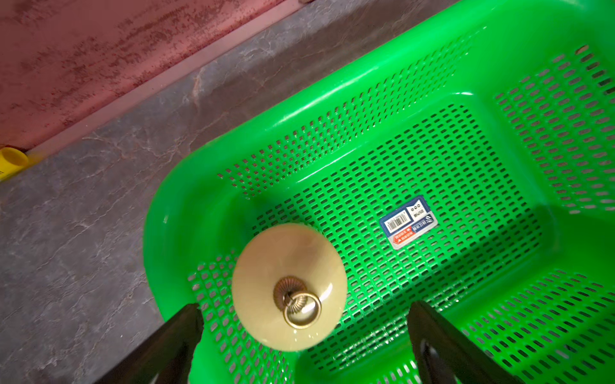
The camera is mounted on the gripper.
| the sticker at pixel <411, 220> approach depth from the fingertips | 13.3 centimetres |
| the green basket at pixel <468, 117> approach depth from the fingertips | 19.2 centimetres |
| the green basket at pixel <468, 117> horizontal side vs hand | right |
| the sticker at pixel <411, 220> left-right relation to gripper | right |
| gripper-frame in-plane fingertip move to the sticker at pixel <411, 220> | right 11.5 centimetres / down 4.5 centimetres |
